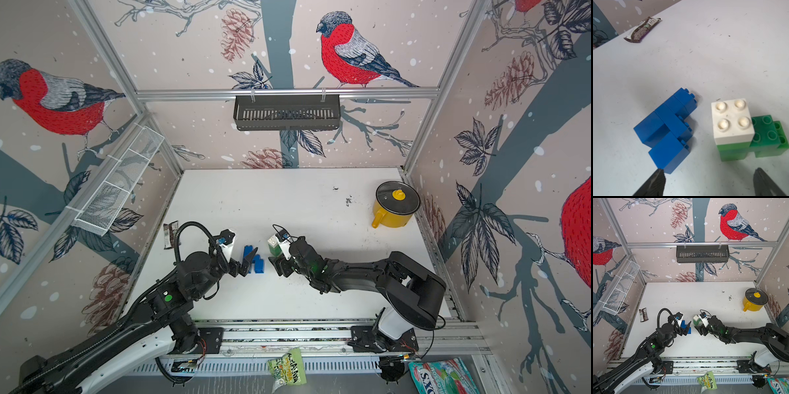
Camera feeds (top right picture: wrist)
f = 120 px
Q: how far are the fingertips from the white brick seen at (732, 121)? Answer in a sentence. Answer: The straight-line distance between the gripper tips and the white brick seen at (732, 121) is 4.2 cm.
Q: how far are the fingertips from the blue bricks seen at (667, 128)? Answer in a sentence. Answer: The straight-line distance between the gripper tips and the blue bricks seen at (667, 128) is 11.8 cm.
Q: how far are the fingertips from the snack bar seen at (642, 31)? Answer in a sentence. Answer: The straight-line distance between the gripper tips and the snack bar seen at (642, 31) is 44.4 cm.
